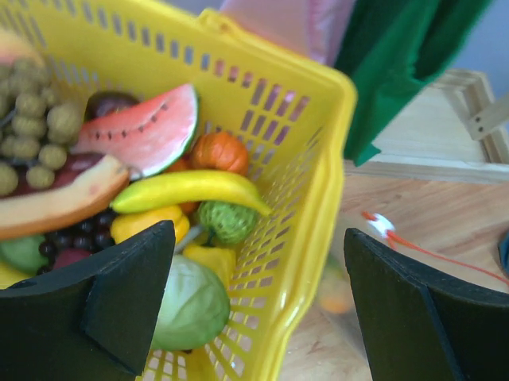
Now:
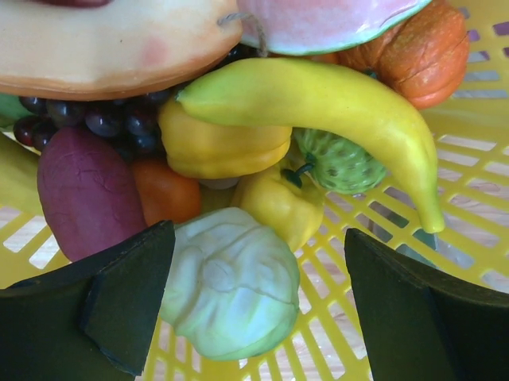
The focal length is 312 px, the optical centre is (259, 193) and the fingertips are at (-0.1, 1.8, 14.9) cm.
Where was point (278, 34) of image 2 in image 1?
[145, 169]
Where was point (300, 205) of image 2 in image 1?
[212, 251]
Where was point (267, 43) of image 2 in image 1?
[142, 173]
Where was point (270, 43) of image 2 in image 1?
[143, 173]
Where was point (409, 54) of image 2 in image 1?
[210, 153]
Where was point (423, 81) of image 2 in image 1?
[224, 160]
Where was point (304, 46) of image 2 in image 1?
[157, 168]
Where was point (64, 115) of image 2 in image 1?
[62, 243]
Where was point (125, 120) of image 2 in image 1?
[93, 237]
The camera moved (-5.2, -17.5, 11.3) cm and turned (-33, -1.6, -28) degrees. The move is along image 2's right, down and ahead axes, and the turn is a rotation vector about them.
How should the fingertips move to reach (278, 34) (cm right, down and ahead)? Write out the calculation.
Same point in image 1: (145, 169)
Lens distortion: small
Corrected for the turn = (145, 169) rotated by (33, 1.6, 28) degrees = (205, -109)
Disparity in y = -109 - 34 = -143 px
Pixels from centre = -109 - 193 = -302 px
Depth = (focal length * move down - pixels from centre * move ahead) / disparity = (312 * (-17.5) - (-302) * 11.3) / (-143) = (-5460 - (-3412.6)) / (-143) = -2047.4 / (-143) = 14.3 cm
Right of the camera = (x - centre x) * depth / focal length = (278 - 259) * 14.3 / 312 = 0.9 cm
Down from the camera = (y - centre y) * depth / focal length = (34 - 193) * 14.3 / 312 = -7.3 cm
From the fingertips = (right, down, depth) - fingertips = (0.9, -7.3, 14.3) - (-0.1, 1.8, 14.9) = (1.0, -9.1, -0.6) cm
Would the fingertips close on that exact spot? no
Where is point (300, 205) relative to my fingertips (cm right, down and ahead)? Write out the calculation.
Same point in image 1: (212, 251)
Lens distortion: small
Corrected for the turn = (212, 251) rotated by (33, 1.6, 28) degrees = (240, 41)
Disparity in y = 41 - 205 = -164 px
Pixels from centre = 41 - 193 = -152 px
Depth = (focal length * move down - pixels from centre * move ahead) / disparity = (312 * (-17.5) - (-152) * 11.3) / (-164) = (-5460 - (-1717.6)) / (-164) = -3742.4 / (-164) = 22.8 cm
Right of the camera = (x - centre x) * depth / focal length = (300 - 259) * 22.8 / 312 = 3.0 cm
Down from the camera = (y - centre y) * depth / focal length = (205 - 193) * 22.8 / 312 = 0.9 cm
From the fingertips = (right, down, depth) - fingertips = (3.0, 0.9, 22.8) - (-0.1, 1.8, 14.9) = (3.1, -0.9, 7.9) cm
Would the fingertips close on that exact spot? no
